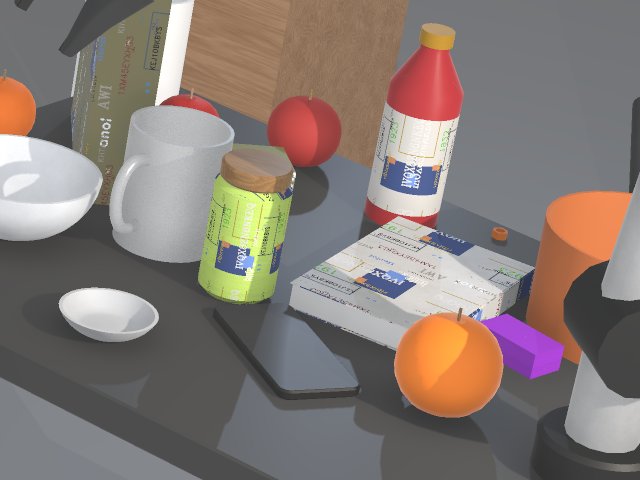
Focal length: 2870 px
How far does the mug located at <168, 182> extend at its longest?
a. 0.06 m b. 0.14 m
b
How far away does the phone sit from the point where this was shot?
a. 1.12 m b. 2.25 m c. 0.55 m d. 4.56 m
b
